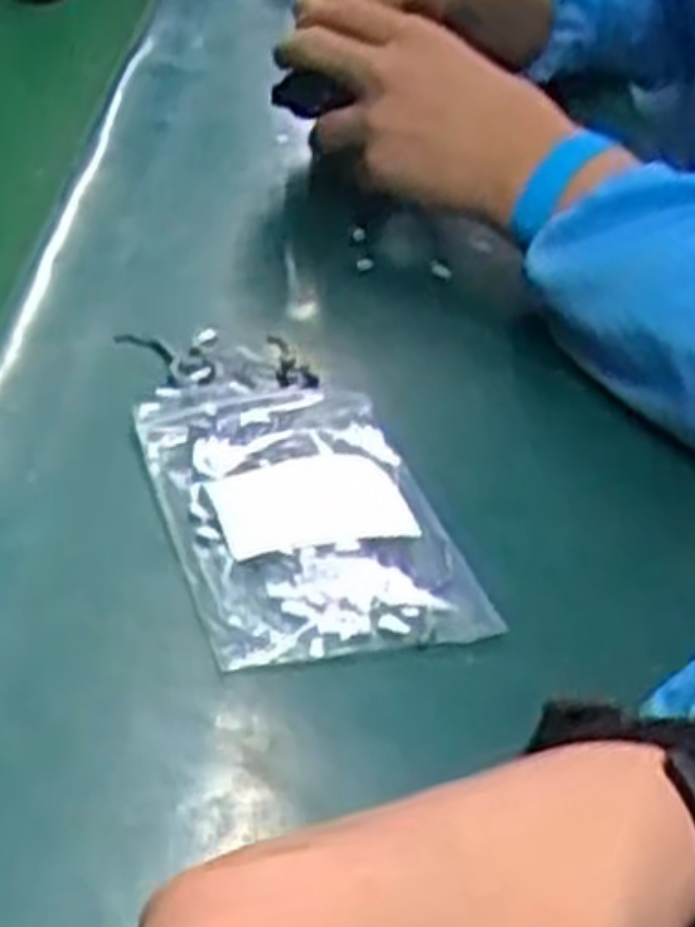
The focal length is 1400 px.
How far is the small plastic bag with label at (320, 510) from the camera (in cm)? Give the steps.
Edge pixels: (135, 409), (505, 630)
Physical size ≈ 16.2 cm
Size in the image = √((505 - 135)² + (630 - 409)²) = 431 px
Depth = focal length × physical size / size in the image = 1400 × 16.2 / 431 = 52.6 cm
